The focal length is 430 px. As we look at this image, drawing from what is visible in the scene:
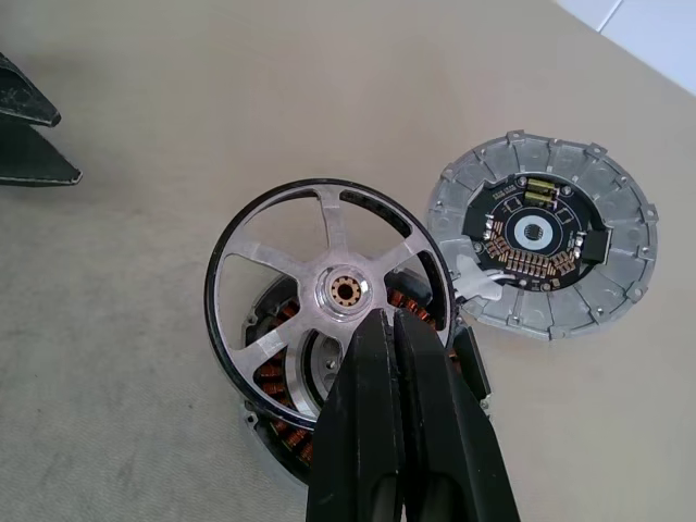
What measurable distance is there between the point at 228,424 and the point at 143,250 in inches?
3.33

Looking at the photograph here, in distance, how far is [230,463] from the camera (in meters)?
0.141

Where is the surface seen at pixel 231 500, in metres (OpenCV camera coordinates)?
(-0.036, 0.078, 0.135)

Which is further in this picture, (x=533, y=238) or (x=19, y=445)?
(x=533, y=238)

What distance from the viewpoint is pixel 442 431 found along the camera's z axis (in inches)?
2.50

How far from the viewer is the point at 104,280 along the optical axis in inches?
6.73

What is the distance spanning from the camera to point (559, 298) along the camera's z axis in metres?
0.165

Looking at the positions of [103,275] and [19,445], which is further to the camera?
[103,275]

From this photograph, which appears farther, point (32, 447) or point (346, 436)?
point (32, 447)

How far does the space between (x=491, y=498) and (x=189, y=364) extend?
128 mm

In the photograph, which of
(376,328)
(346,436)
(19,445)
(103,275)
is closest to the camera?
(346,436)

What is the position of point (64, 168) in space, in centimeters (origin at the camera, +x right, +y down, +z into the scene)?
(-11.3, -3.6, 17.2)

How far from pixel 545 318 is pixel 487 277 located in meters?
0.026

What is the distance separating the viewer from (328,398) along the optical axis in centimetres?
7.1

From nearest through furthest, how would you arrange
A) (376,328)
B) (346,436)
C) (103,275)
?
(346,436) → (376,328) → (103,275)

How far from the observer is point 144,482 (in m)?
0.131

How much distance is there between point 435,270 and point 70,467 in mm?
131

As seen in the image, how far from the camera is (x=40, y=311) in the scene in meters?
0.156

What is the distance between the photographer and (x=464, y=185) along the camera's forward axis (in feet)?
0.615

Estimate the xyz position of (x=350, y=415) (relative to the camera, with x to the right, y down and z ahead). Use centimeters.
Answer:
(0.1, 2.5, 6.7)

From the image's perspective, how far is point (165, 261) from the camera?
0.184 metres

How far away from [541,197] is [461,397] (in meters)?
0.139

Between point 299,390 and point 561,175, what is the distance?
0.462 feet
